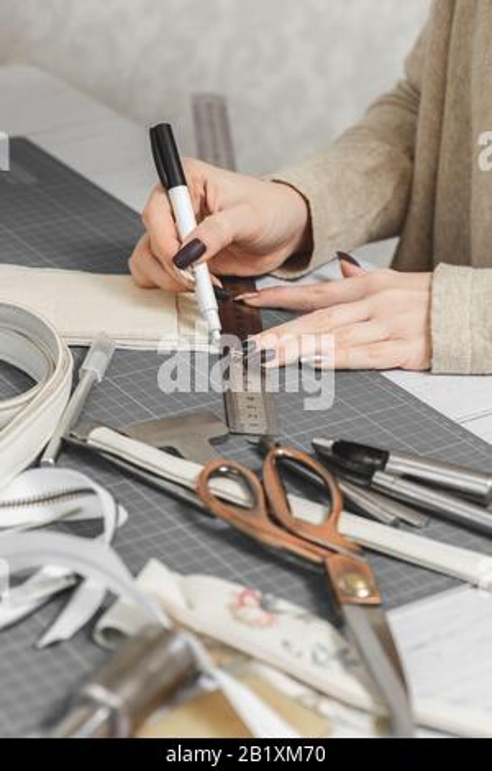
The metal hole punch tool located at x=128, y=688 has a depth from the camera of 99 cm.
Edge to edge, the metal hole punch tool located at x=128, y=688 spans 3 cm.
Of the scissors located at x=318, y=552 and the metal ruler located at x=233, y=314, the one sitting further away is the metal ruler.
